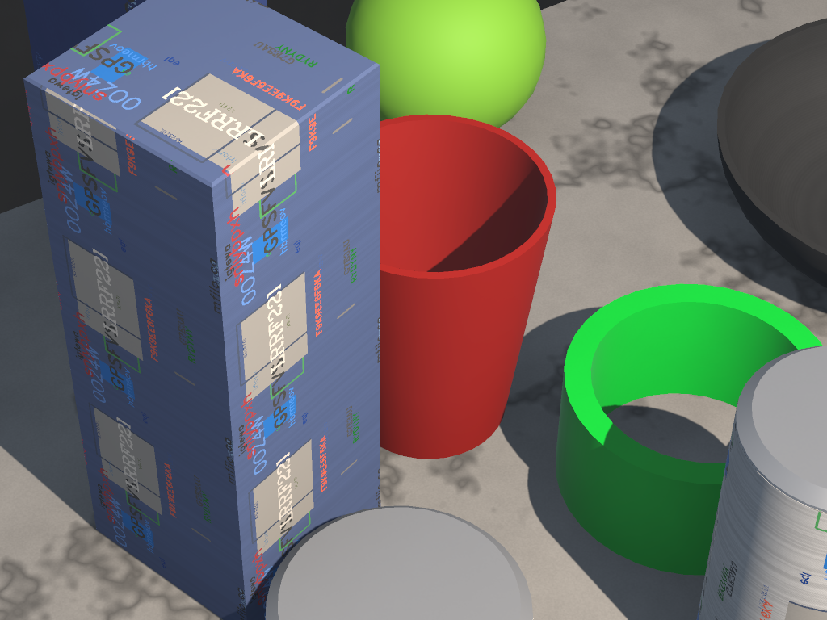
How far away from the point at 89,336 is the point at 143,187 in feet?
0.281

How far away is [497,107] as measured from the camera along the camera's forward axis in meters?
0.800

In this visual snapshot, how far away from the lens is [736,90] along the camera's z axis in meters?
0.792

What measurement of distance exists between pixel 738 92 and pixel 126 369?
1.019 feet

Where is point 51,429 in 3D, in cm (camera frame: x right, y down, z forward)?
(-13.2, 4.4, 71.8)

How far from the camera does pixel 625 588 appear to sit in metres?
0.670

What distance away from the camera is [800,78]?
2.701 feet

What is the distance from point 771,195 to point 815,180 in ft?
0.094

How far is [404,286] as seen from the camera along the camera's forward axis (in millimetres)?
634

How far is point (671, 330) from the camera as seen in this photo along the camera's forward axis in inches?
27.95

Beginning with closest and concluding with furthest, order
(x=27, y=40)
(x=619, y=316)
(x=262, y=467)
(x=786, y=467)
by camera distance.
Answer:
(x=786, y=467), (x=262, y=467), (x=619, y=316), (x=27, y=40)

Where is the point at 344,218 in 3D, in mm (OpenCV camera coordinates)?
(-20, -27, 575)

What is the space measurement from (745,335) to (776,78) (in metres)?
0.157

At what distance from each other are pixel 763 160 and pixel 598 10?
14.0 centimetres

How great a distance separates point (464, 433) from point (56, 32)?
205mm

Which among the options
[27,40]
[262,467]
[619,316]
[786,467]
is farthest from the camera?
[27,40]

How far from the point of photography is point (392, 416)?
0.694m

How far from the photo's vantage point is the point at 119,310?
0.584m

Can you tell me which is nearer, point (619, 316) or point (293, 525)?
point (293, 525)

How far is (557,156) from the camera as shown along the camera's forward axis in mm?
831

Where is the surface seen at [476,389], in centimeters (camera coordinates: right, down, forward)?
(2.2, 2.8, 68.3)

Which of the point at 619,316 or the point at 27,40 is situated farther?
the point at 27,40

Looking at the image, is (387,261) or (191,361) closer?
(191,361)
